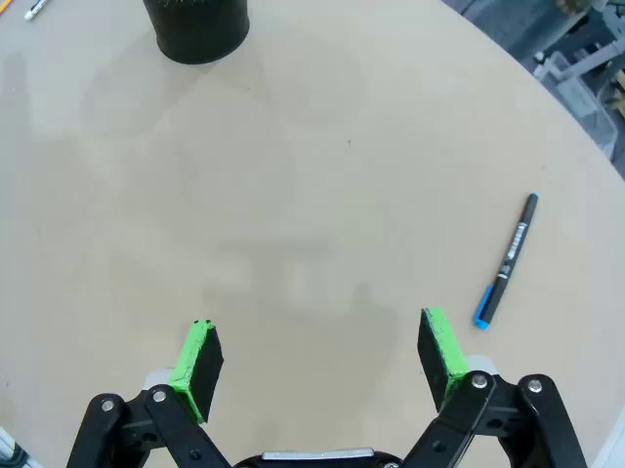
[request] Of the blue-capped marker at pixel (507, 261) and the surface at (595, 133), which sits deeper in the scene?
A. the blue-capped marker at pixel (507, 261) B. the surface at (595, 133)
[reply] B.
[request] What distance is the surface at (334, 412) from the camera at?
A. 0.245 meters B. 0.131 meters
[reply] A.
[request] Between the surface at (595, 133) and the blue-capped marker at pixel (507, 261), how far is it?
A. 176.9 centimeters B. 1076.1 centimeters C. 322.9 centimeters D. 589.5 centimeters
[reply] A.
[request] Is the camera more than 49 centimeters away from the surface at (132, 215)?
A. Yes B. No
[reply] B.
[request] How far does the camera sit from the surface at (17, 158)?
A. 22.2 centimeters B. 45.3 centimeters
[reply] A.
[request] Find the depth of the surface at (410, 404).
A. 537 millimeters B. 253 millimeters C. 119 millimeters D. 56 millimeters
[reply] B.
